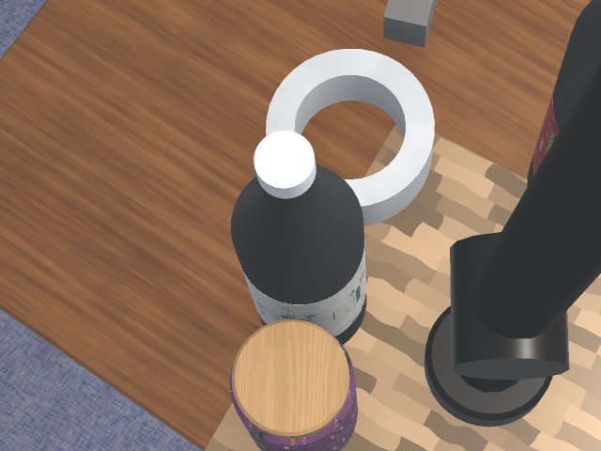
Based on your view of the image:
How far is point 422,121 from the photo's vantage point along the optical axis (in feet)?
3.191

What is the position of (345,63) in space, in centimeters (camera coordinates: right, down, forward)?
(3.1, -11.2, 98.8)

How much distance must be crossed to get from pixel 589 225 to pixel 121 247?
0.505 m

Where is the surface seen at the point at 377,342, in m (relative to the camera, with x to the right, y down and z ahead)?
(0.053, 0.080, 0.980)

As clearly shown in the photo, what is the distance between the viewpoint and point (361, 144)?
40.26 inches

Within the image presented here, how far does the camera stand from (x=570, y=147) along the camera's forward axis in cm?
53.4

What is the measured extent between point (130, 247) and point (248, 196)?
237 millimetres

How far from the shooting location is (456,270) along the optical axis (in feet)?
2.627

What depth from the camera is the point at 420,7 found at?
1.010 meters

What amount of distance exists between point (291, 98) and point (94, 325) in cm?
20.9

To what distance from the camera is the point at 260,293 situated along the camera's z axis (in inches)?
33.30

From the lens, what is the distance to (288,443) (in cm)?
85.0

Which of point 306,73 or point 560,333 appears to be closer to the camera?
point 560,333

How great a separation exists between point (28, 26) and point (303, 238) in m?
0.391

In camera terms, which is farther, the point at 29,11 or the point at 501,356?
the point at 29,11

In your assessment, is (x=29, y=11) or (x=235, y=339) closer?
(x=235, y=339)

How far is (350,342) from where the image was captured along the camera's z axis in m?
0.981

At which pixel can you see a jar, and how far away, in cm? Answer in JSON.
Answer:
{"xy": [295, 388], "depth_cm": 84.0}
